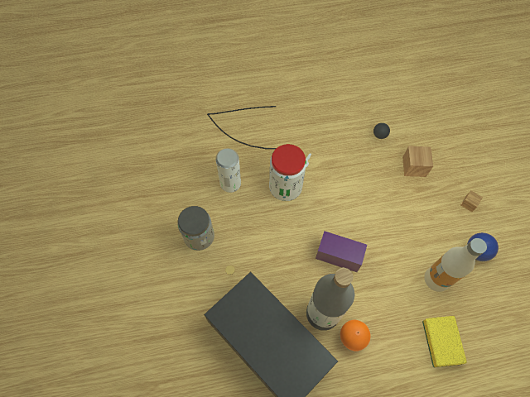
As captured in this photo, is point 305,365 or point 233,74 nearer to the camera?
point 305,365

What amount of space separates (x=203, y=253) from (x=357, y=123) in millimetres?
540

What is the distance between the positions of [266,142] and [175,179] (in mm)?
257

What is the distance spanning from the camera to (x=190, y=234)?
3.360ft

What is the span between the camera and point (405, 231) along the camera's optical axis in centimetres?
114.1

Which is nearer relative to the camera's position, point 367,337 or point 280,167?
point 367,337

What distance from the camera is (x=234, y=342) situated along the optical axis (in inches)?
37.35

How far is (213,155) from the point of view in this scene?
122.8 centimetres

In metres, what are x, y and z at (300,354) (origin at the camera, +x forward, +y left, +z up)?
(0.940, -0.070, -0.311)

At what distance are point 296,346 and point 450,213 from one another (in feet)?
1.705

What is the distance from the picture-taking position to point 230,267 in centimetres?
109.9

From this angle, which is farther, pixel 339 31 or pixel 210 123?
pixel 339 31

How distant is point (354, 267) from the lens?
3.519 ft

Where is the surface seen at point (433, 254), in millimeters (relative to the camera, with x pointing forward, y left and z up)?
(1117, -399, -132)

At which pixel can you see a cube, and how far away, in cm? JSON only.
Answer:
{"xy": [417, 161], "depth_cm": 116.0}

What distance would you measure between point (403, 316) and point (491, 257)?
24.1cm

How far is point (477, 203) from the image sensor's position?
1138 mm

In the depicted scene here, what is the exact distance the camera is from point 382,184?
1.196m
